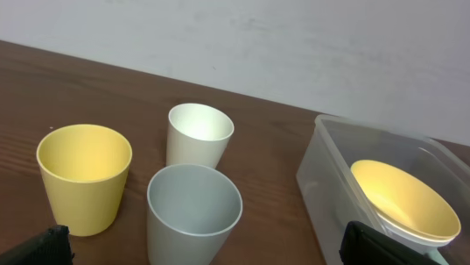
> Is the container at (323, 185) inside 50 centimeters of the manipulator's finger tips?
yes
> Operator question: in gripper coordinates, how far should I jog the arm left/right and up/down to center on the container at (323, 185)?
right: 13.9 centimeters; down: 11.7 centimeters
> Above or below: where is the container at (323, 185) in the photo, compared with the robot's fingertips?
above
